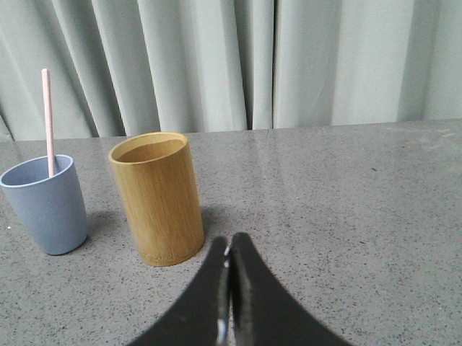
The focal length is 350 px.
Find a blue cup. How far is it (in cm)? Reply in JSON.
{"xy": [48, 205], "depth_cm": 39.2}
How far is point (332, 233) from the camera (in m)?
0.409
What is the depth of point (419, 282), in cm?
33.2
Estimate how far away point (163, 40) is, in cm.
69.2
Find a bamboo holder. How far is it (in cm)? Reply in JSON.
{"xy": [151, 163], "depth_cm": 33.4}
